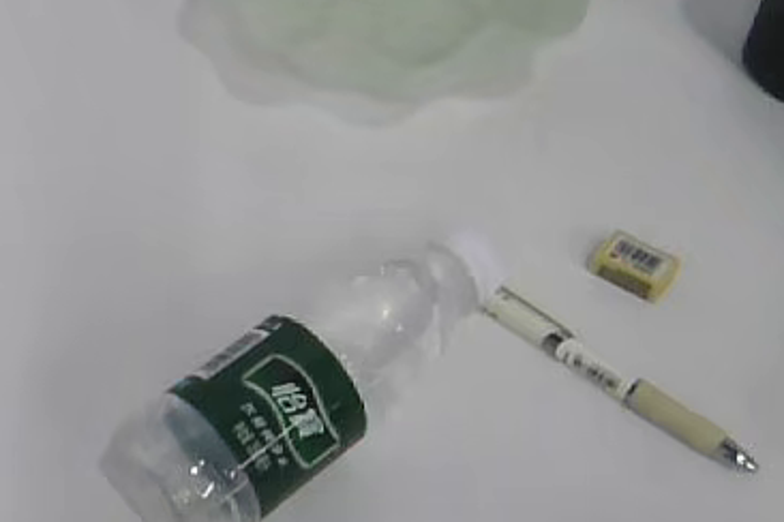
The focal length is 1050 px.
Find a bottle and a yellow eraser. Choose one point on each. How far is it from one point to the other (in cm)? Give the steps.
Bottle: at (266, 416), depth ≈ 36.8 cm
Yellow eraser: at (624, 262), depth ≈ 46.7 cm
Difference across the image ≈ 16.8 cm
Depth difference = 46.7 − 36.8 = 9.9 cm
Distance = √(difference across the image² + depth difference²) = √(16.8² + 9.9²) = 19.5 cm
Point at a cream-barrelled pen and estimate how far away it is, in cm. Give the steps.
Position in the image: (519, 315)
Edges: (491, 297), (755, 471)
Apparent size = √((755 − 491)² + (471 − 297)²) = 316 px
Actual size ≈ 12.5 cm
Depth = focal length × actual size ÷ apparent size = 1050 × 12.5 ÷ 316 = 41.5 cm
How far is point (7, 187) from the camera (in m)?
0.519
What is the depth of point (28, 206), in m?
0.510
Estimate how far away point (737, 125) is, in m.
0.536
